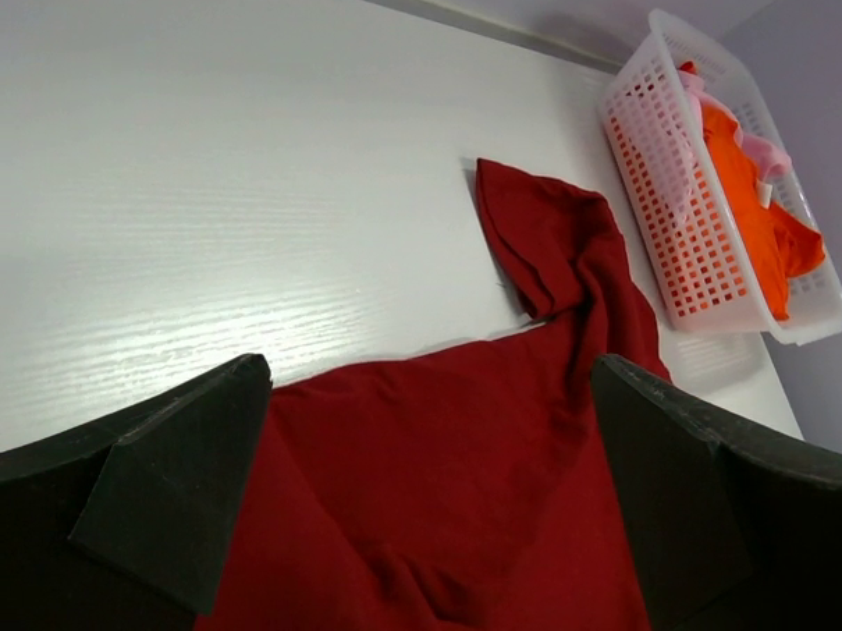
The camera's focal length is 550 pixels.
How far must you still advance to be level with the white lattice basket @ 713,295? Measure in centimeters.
24.2
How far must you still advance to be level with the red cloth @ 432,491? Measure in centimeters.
2.9
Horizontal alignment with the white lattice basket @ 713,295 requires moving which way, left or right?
right
